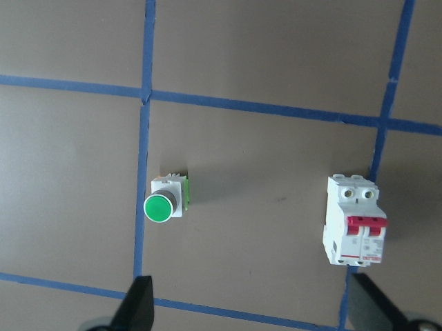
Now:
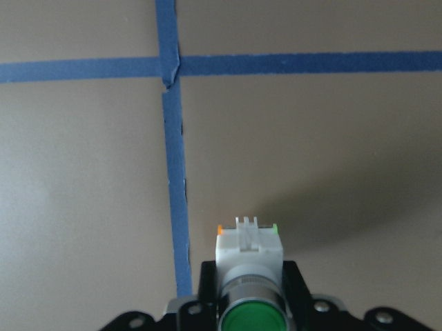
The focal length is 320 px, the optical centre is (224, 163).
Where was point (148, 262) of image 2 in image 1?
[122, 195]
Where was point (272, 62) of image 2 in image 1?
[195, 99]
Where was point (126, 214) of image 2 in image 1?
[114, 167]
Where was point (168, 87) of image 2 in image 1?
[144, 103]
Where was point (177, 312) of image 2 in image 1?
on the gripper
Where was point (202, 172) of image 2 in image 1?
[156, 150]
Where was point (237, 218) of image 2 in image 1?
[170, 173]
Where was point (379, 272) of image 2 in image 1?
[245, 218]
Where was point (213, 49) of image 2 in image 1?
[167, 88]
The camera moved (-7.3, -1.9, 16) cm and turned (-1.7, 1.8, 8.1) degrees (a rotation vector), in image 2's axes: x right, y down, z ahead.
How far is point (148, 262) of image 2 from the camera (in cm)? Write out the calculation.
In image 1: (122, 195)
Lens distortion: small
With the camera's turn undone = (122, 195) rotated by (1.7, -1.8, -8.1) degrees = (116, 201)
Shift in y = 201 − 262 = -61 px
Pixels from centre = 201 − 163 = 38 px
Depth = (focal length × move down − pixels from centre × move ahead) ÷ shift = (320 × (-1.9) − 38 × 16) ÷ (-61) = (-608 − 608) ÷ (-61) = -1216 ÷ (-61) = 19.9 cm
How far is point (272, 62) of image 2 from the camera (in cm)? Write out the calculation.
In image 1: (195, 99)
Lens distortion: small
With the camera's turn undone = (195, 99) rotated by (1.7, -1.8, -8.1) degrees = (175, 94)
Shift in x = 175 − 272 = -97 px
Pixels from centre = 175 − 224 = -49 px
Depth = (focal length × move right − pixels from centre × move ahead) ÷ shift = (320 × (-7.3) − (-49) × 16) ÷ (-97) = (-2336 − (-784)) ÷ (-97) = -1552 ÷ (-97) = 16.0 cm
